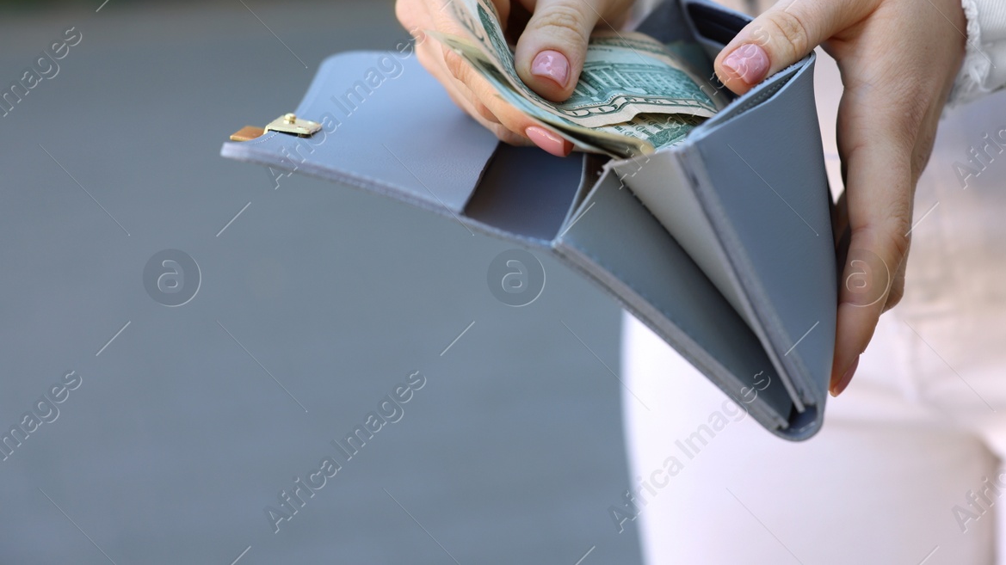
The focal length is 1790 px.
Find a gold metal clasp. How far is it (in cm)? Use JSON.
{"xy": [280, 126], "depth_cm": 62.1}
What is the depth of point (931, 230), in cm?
75.4
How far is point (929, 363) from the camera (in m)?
0.749
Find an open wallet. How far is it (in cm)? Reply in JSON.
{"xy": [621, 216], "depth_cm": 57.9}
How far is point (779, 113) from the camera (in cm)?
59.1
